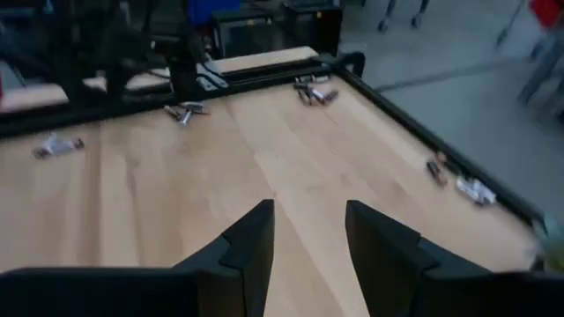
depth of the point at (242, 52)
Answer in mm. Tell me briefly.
From where the picture was taken, the point at (242, 52) is about 2370 millimeters away.
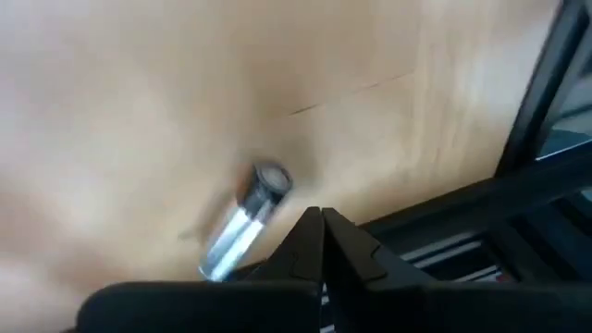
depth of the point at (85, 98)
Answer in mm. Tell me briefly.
From where the picture was taken, the point at (85, 98) is about 70 millimeters away.
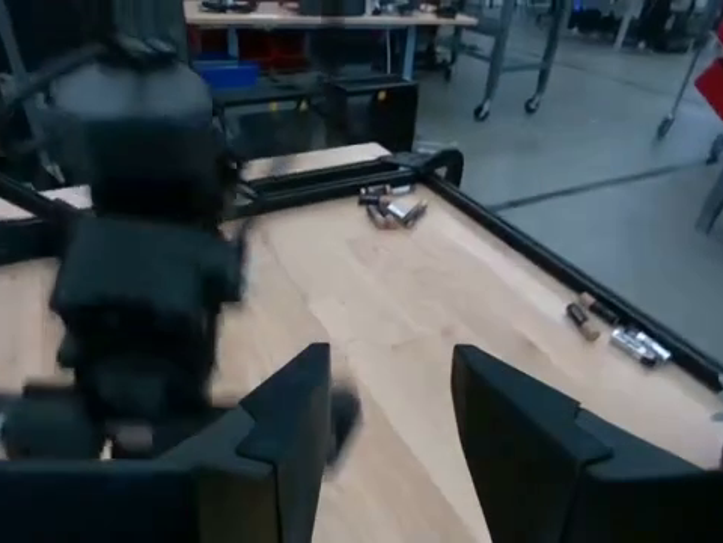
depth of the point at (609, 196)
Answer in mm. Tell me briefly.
From where the picture was taken, the point at (609, 196) is about 2841 millimeters away.
